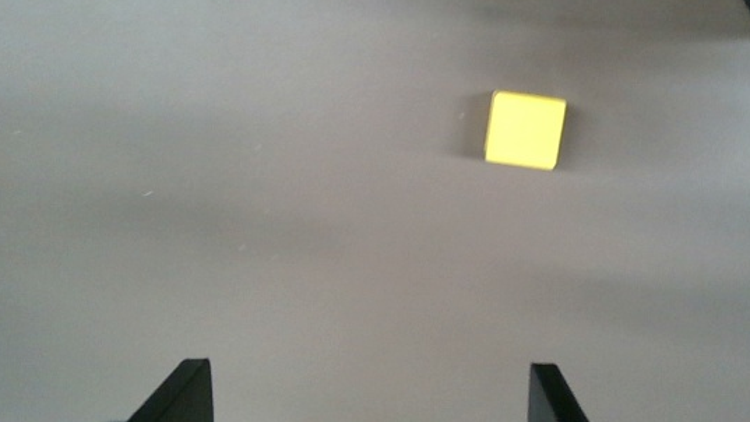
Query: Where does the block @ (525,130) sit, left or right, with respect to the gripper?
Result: Right.
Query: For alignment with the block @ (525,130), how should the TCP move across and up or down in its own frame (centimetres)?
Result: Right: 9 centimetres / up: 7 centimetres.
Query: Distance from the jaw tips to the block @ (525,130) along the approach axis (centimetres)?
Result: 23 centimetres.
